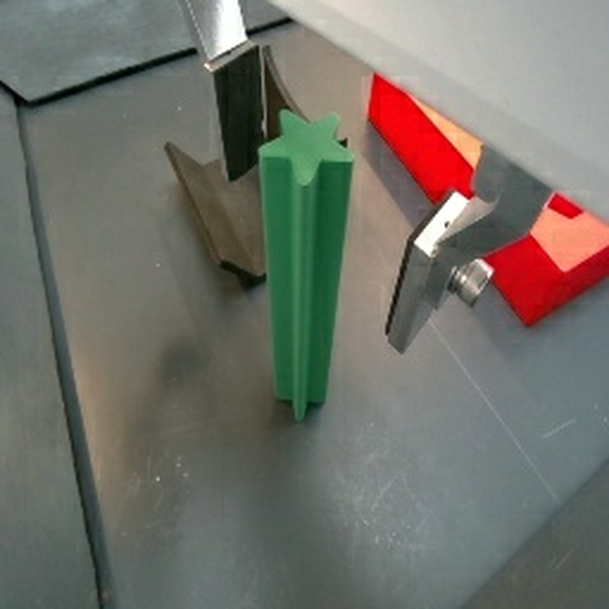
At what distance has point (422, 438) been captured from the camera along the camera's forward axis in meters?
0.242

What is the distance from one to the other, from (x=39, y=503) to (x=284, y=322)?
0.501 feet

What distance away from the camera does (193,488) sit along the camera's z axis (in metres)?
0.228

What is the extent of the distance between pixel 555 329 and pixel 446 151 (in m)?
0.135

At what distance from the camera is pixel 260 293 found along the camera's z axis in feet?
0.967

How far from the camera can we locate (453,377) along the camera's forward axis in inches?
10.33

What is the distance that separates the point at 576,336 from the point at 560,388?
0.138ft

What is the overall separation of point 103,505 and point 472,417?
239 mm

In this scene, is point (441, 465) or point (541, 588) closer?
point (541, 588)

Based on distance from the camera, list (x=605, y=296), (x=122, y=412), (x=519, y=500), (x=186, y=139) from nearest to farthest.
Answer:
1. (x=519, y=500)
2. (x=122, y=412)
3. (x=605, y=296)
4. (x=186, y=139)

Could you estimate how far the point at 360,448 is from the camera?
0.786 ft

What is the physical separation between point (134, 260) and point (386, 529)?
24.6 cm

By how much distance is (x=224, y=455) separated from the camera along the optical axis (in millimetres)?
237

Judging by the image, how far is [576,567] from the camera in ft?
0.611

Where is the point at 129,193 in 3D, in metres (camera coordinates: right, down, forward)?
(-0.157, -0.078, 0.346)

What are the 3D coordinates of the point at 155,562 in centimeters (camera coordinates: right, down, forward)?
(-8.1, 11.0, 21.0)

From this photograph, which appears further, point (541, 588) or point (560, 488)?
point (560, 488)

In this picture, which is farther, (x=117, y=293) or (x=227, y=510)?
(x=117, y=293)

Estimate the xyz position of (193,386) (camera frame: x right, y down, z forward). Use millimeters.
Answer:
(-72, 43, 258)

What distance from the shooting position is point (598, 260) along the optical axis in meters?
0.262

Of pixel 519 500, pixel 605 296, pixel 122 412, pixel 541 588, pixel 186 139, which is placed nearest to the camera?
pixel 541 588

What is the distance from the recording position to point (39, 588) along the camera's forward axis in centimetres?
18.0

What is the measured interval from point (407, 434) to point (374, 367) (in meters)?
0.041
